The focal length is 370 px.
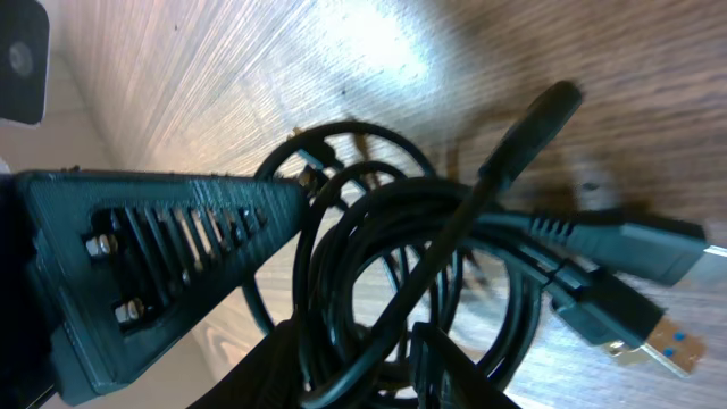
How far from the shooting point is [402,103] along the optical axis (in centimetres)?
17.8

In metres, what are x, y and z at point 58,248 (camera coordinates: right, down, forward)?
(-0.080, 0.012, 0.097)

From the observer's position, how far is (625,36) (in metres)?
0.111

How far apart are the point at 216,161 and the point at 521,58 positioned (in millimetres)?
306

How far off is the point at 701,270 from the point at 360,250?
0.364ft

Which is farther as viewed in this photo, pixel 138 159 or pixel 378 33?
pixel 138 159

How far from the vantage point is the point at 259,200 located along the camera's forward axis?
12.5 centimetres

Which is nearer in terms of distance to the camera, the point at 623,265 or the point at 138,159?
the point at 623,265

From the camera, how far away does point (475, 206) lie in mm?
110

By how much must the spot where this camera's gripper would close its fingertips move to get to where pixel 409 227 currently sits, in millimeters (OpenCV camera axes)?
(18, -26, 37)

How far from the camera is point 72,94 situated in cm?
70.3

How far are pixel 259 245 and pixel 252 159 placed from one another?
0.197m

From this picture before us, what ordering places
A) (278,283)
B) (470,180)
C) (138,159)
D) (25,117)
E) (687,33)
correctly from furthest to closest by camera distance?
(138,159) > (278,283) > (470,180) > (25,117) > (687,33)

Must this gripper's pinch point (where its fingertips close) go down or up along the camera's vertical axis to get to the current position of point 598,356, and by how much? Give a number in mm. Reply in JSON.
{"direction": "down", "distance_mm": 30}

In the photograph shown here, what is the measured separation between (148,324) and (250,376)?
0.062m

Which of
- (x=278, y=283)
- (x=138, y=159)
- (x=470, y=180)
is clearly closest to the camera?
(x=470, y=180)

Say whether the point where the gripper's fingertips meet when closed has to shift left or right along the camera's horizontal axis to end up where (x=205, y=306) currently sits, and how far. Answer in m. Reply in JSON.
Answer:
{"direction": "left", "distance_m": 0.049}

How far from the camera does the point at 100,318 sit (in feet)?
0.335

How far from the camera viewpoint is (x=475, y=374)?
0.066 m

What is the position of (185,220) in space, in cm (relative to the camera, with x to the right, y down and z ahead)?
(-5.5, 0.6, 11.7)

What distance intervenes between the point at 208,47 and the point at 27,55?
183 millimetres

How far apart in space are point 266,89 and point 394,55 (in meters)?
0.118

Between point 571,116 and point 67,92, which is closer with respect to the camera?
point 571,116

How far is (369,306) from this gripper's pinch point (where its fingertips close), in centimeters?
17.3

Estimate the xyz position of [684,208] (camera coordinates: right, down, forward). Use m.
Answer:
(0.103, 0.002, 0.116)

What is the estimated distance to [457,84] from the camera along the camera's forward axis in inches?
6.08

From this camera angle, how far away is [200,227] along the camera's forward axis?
0.391 ft
